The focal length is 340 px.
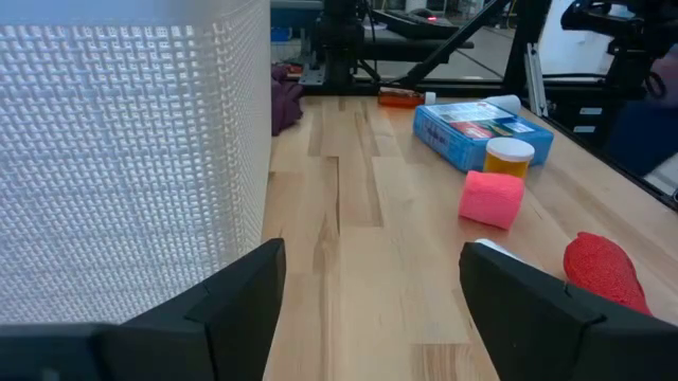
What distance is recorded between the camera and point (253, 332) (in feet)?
0.26

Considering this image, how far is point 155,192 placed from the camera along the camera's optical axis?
17.7cm

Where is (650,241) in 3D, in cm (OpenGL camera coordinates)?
(29.5, -4.6, -32.4)

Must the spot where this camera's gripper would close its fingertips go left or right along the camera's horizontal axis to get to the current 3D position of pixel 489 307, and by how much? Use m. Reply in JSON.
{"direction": "right", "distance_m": 0.028}

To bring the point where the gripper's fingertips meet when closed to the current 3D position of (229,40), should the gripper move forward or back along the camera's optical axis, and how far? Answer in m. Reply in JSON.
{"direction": "forward", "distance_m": 0.044}

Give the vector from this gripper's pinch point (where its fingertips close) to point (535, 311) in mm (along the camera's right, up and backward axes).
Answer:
(30, -5, 39)

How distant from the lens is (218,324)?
6.1cm

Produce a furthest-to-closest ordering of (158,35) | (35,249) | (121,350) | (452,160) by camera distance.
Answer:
(452,160) > (35,249) > (158,35) > (121,350)

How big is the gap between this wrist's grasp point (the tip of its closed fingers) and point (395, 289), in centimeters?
18.6

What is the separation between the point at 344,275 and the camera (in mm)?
294

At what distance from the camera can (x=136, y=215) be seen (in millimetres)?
183

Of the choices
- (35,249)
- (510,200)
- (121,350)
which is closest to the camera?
(121,350)

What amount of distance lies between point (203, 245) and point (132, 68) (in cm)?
10.4

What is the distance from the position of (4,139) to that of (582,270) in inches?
14.46

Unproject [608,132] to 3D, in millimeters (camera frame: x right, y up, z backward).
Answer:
(664, 153, -844)

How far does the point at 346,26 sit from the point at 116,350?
70.1 cm

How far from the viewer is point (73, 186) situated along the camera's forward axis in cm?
16.6

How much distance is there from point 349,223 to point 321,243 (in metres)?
0.04

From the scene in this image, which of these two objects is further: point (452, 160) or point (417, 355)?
point (452, 160)

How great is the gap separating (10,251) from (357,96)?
61.2 cm

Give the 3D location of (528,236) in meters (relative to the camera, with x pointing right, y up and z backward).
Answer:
(0.182, -0.041, -0.333)

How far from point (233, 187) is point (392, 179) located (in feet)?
0.86

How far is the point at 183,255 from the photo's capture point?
204mm

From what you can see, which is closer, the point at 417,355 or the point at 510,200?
the point at 417,355

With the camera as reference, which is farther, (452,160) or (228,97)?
(452,160)

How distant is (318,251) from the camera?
31.9cm

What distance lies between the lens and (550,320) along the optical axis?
66 millimetres
